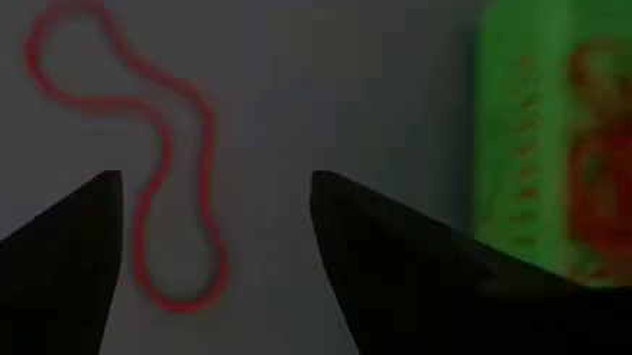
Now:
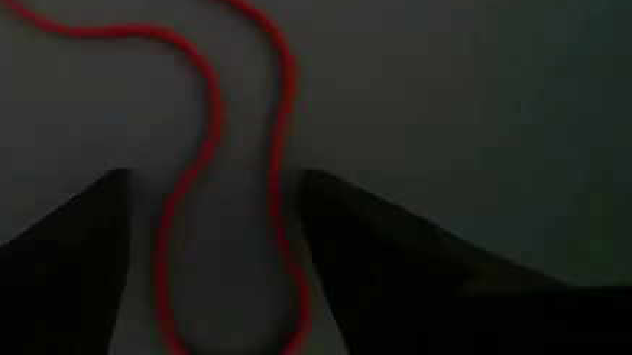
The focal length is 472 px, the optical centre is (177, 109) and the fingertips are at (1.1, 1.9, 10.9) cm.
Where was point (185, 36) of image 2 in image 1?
[149, 103]
